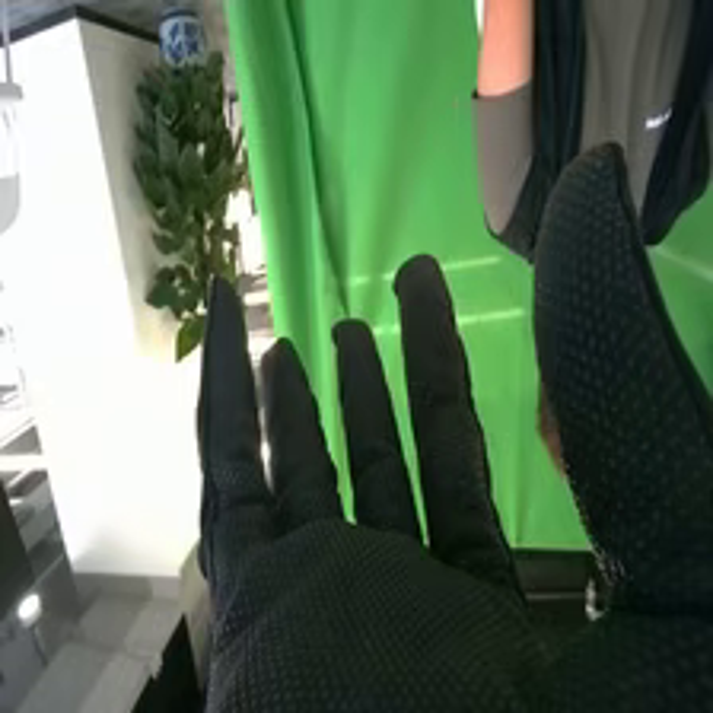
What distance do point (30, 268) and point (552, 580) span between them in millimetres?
4043

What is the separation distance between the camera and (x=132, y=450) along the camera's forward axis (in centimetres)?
273.2

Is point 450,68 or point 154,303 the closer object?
point 450,68

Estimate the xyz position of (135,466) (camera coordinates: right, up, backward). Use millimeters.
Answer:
(-1727, -485, -2744)

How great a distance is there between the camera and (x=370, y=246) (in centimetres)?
133.7

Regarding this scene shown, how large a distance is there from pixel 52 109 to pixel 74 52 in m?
0.289

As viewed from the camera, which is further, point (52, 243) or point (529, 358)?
point (52, 243)

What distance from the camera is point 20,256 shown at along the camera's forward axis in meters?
2.576

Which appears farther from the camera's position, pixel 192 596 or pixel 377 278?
pixel 192 596

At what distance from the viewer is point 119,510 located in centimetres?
280.8

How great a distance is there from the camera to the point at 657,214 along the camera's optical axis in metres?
0.711

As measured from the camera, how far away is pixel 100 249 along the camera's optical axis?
2.514 metres

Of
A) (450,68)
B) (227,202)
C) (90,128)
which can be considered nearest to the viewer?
(450,68)

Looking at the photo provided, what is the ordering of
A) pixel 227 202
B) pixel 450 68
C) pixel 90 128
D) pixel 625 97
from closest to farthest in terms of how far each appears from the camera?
pixel 625 97, pixel 450 68, pixel 90 128, pixel 227 202

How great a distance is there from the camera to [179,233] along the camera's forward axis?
9.261 ft

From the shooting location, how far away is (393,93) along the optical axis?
1.230 meters

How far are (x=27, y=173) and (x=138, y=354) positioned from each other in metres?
0.990

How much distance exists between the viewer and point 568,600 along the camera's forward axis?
2.612 meters

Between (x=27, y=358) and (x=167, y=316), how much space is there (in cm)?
101.1

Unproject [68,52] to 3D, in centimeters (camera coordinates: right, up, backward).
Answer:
(-186.4, 108.5, -228.0)

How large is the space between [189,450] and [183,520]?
30.5cm

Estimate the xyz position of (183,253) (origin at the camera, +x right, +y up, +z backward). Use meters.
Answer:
(-1.422, 0.457, -2.877)

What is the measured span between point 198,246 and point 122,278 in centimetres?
58.1
